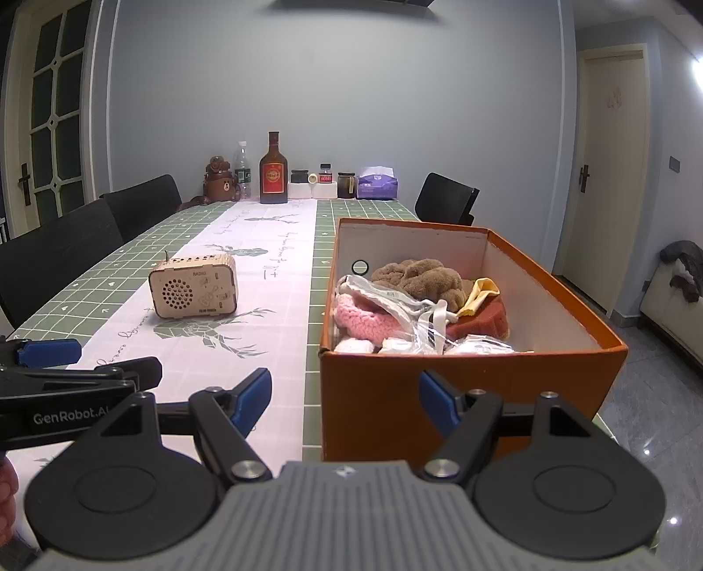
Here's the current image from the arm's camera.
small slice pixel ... Not found
estimated 3D distance, the brown plush seen at (418, 279) to the surface at (584, 261) ... 265.0 centimeters
yellow cloth (x, y) ... (481, 294)
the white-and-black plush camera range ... Not found
